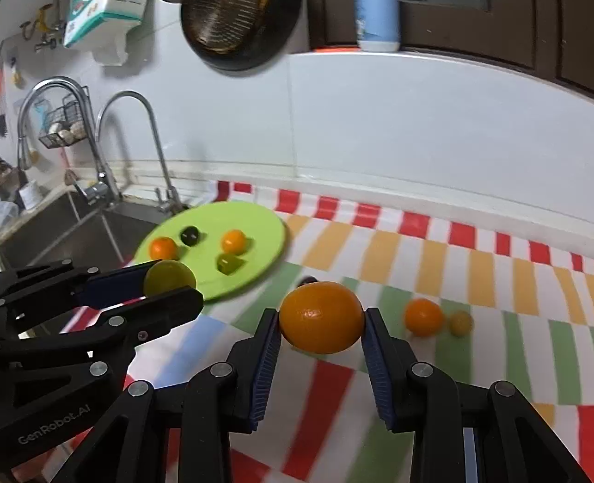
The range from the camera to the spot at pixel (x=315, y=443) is 0.182 m.
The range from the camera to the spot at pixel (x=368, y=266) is 0.344 m.
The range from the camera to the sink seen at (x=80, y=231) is 0.548 m.
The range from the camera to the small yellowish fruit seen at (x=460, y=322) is 0.236 m.
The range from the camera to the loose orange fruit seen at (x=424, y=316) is 0.236 m.
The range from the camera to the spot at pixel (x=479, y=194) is 0.353 m.
